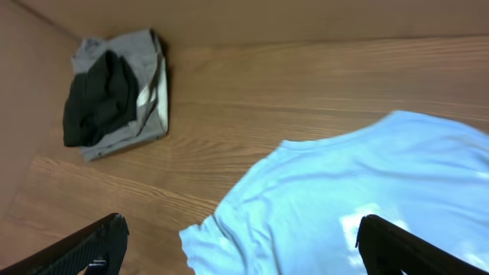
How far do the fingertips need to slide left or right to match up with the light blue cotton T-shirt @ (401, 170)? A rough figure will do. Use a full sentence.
The sideways correction needed to align the end effector with the light blue cotton T-shirt is 25cm right.
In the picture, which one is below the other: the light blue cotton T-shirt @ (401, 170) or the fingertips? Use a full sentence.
In the picture, the fingertips are below the light blue cotton T-shirt @ (401, 170).
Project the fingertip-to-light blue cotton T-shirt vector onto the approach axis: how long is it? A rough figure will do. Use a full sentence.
Moving straight along its axis, the tool tip reaches the level of the light blue cotton T-shirt after 26cm.
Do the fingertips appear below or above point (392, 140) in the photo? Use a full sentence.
In the photo, the fingertips are below point (392, 140).
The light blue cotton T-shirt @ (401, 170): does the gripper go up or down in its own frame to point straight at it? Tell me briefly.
Move down.
